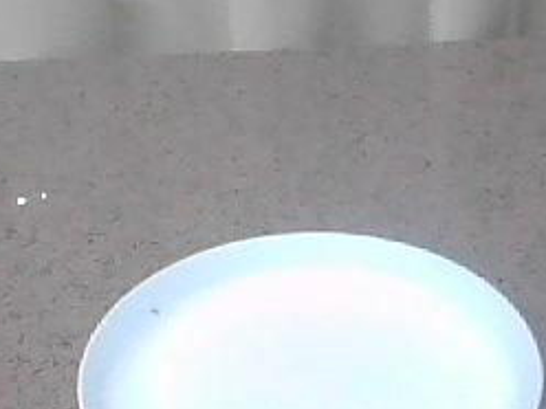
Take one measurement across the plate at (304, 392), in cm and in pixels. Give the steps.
Real size ≈ 17.9 cm
Opposite edges: (78, 391), (540, 391)
Size in the image = 540 - 78 = 462 px
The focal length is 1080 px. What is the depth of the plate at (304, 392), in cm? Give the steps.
Distance from the camera = focal length · real size / size in the image = 1080 · 17.9 / 462 = 41.8 cm
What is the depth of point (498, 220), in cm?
54.1
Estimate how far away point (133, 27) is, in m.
0.739
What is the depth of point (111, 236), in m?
0.547
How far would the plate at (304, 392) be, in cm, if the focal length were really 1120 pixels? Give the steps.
Distance from the camera = focal length · real size / size in the image = 1120 · 17.9 / 462 = 43.4 cm
